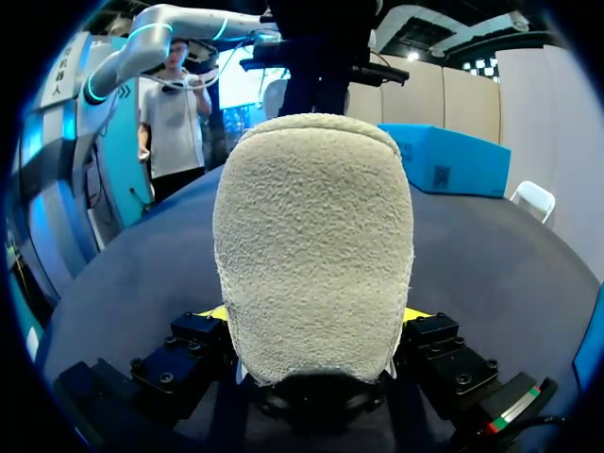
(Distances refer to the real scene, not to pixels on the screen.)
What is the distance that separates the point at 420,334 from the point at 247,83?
6.682 feet

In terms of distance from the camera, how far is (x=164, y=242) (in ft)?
0.771

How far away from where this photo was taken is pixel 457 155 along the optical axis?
1.046ft

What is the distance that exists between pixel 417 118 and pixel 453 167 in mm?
2115

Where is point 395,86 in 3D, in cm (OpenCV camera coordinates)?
(91.7, -166.8, 169.1)

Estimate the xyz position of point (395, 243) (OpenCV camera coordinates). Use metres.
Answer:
(0.026, 0.004, 0.060)

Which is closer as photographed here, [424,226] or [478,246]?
[478,246]

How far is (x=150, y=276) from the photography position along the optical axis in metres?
0.169

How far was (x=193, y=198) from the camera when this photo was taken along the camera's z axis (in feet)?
1.324

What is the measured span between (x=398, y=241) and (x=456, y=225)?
0.262 m

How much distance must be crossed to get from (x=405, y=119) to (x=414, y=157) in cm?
203.7

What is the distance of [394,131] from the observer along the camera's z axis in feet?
1.556

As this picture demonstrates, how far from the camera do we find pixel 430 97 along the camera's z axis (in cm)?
165.8

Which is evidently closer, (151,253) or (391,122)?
(151,253)

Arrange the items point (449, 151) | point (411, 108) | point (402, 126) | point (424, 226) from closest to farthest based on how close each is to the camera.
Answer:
1. point (424, 226)
2. point (449, 151)
3. point (402, 126)
4. point (411, 108)

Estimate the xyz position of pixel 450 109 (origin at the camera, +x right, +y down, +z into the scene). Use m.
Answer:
(1.619, -1.478, 1.634)

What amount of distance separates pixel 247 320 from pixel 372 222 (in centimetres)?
5.2

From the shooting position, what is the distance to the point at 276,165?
5.7 cm

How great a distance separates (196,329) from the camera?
65mm

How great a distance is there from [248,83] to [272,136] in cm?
197.5

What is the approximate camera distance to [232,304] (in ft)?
0.205

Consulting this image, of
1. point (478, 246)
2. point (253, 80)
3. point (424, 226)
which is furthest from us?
point (253, 80)
